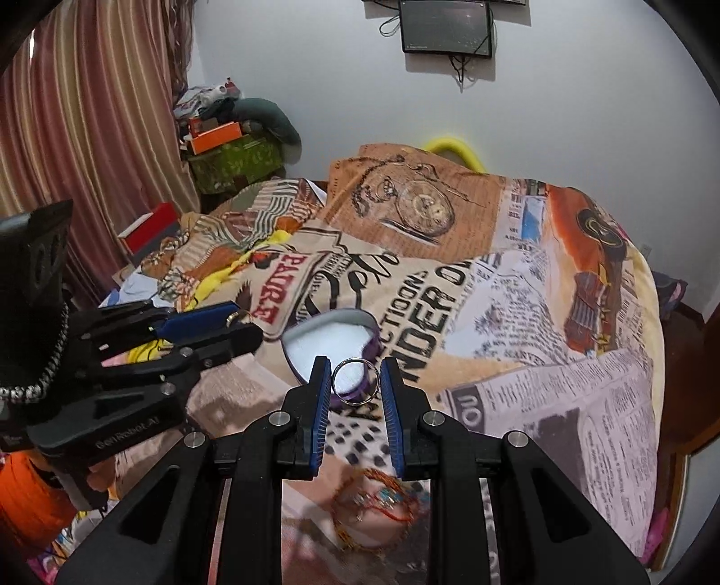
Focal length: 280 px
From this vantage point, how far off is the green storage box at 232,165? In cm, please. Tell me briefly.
131.8 cm from the camera.
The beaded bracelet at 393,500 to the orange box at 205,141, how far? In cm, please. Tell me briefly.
About 161.3 cm, straight-line.
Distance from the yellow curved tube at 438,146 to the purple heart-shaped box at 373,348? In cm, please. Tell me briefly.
~124.2 cm
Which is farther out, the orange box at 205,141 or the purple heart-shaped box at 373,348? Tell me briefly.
The orange box.
